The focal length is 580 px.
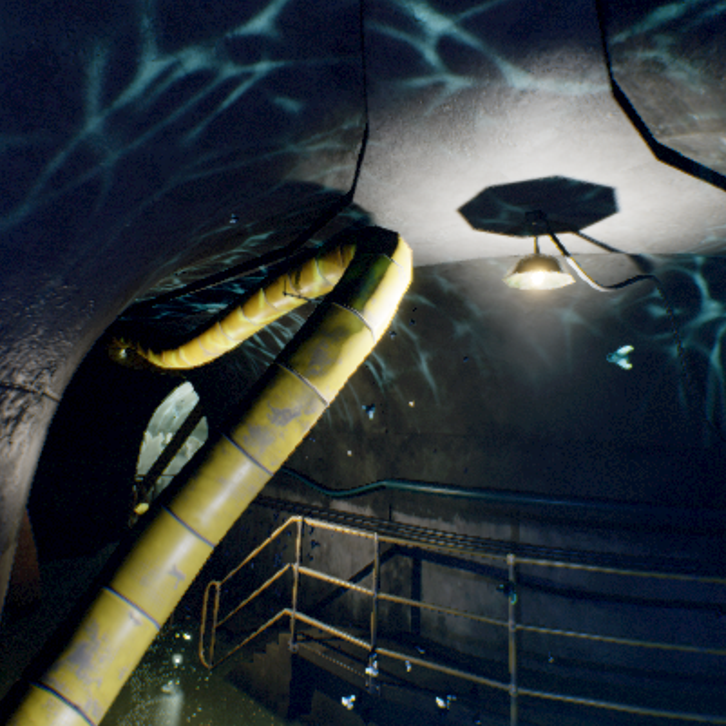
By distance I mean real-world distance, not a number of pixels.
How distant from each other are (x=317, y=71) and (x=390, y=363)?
487cm

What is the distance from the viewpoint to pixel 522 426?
6529 millimetres

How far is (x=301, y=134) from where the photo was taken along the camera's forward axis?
3.16m

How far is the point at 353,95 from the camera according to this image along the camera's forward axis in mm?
2900

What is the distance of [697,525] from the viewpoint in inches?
245

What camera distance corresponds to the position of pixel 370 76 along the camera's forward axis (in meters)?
2.60

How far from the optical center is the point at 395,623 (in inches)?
295

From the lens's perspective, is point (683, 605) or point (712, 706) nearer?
point (712, 706)

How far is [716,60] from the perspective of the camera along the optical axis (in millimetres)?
2390

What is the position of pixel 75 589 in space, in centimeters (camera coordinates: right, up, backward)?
(-568, -436, -1181)

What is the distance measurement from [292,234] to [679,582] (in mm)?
5091

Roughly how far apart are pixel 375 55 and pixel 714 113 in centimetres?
175

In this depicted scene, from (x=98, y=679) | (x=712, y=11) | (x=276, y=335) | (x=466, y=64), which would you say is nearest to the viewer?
(x=712, y=11)

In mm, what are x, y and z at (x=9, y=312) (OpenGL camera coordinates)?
(-1600, 239, -2540)

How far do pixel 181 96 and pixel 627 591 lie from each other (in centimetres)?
612

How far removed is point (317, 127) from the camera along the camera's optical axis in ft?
10.3

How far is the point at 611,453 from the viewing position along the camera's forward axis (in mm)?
6305

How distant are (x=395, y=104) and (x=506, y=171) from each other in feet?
3.27

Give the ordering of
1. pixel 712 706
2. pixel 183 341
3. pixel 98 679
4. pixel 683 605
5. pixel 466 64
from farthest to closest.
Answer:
pixel 183 341 → pixel 683 605 → pixel 712 706 → pixel 98 679 → pixel 466 64

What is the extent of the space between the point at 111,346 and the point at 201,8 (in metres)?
8.61

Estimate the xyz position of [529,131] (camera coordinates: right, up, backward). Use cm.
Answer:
(90, 126, -303)

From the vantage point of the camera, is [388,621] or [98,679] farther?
[388,621]

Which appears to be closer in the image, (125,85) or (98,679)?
(125,85)
